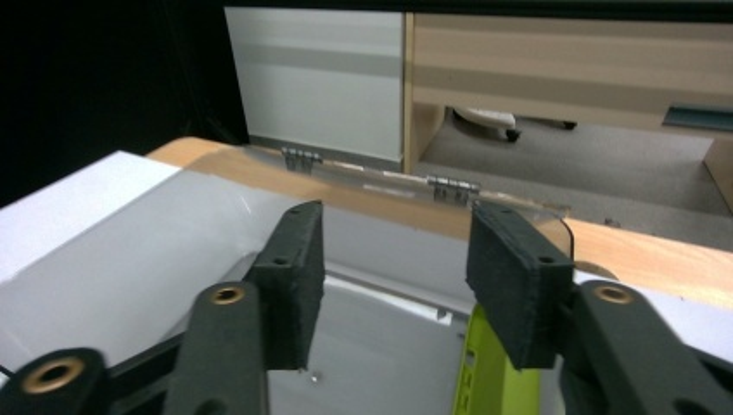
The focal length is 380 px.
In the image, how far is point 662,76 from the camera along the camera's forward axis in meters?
1.03

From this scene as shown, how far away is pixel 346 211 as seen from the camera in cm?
26.3

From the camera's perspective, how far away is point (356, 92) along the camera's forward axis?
4.645 feet

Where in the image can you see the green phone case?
(493, 370)

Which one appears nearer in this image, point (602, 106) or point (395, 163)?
point (602, 106)

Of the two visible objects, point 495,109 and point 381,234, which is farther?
point 495,109

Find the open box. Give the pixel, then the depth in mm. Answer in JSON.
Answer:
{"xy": [173, 234], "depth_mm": 246}

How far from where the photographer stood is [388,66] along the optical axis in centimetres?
131.6

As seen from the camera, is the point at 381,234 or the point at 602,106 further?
the point at 602,106

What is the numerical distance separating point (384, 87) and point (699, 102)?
0.93 m

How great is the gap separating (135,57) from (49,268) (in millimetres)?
1315

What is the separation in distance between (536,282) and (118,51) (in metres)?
1.47

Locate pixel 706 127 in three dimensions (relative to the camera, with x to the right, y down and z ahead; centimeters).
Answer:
(97.8, -23.2, 106.7)

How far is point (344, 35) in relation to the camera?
4.303 ft

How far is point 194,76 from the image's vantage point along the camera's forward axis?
131.7 cm

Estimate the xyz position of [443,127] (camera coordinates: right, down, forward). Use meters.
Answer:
(0.408, -0.420, 1.945)

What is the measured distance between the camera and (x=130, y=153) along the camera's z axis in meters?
1.30

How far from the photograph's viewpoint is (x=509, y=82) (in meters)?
1.21

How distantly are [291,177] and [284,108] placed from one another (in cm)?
141.5
